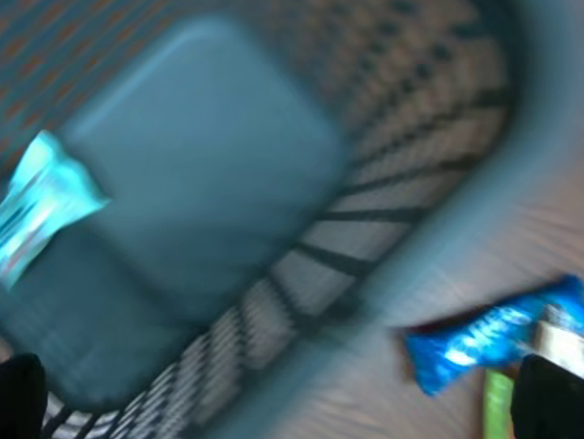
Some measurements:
### what is distance of point (x=496, y=241) to the camera
Options: 46 centimeters | 9 centimeters | 27 centimeters | 16 centimeters
46 centimeters

### What is the true 3D distance from point (x=177, y=96) to point (x=119, y=213)?
Options: 7 centimeters | 13 centimeters
13 centimeters

### Range to point (x=287, y=435)?
Options: 44 centimeters | 85 centimeters
44 centimeters

### How far back from the lens is point (x=45, y=428)?
Options: 90 centimeters | 22 centimeters | 35 centimeters | 57 centimeters
35 centimeters

### please estimate depth for point (x=177, y=96)
Options: 23 centimeters | 43 centimeters | 152 centimeters | 81 centimeters
43 centimeters

### How far away from the viewer does point (x=119, y=213) sit?
Options: 89 centimeters | 192 centimeters | 41 centimeters | 413 centimeters
41 centimeters

